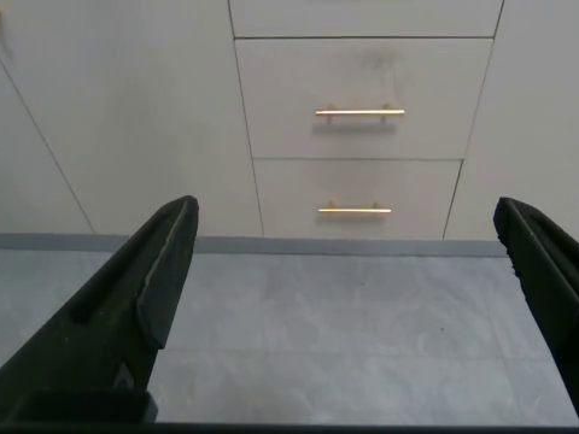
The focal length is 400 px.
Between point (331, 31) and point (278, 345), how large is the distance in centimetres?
59.8

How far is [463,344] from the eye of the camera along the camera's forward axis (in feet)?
2.64

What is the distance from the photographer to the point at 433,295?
888 mm

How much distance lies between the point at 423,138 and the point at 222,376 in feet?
1.95

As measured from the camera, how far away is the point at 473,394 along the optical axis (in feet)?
2.41

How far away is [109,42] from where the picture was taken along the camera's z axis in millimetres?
661

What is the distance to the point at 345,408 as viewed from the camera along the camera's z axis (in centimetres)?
72.4

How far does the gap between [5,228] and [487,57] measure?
3.605 ft

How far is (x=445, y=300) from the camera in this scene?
2.886 feet

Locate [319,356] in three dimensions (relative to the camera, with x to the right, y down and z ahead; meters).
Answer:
(0.062, 0.284, 0.801)

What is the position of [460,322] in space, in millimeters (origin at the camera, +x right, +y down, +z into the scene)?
(376, 233, 840)

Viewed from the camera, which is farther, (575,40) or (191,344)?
(191,344)

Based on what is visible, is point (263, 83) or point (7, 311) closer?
point (263, 83)

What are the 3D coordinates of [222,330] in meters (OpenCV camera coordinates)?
(-0.139, 0.242, 0.849)

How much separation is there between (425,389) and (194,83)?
708mm

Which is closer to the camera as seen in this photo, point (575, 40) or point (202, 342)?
point (575, 40)

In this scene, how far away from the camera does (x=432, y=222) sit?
846 millimetres

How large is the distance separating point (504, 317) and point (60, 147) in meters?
1.00

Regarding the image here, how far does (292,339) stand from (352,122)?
457 mm

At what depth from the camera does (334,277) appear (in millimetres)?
936

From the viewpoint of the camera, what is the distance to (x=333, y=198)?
0.82 metres
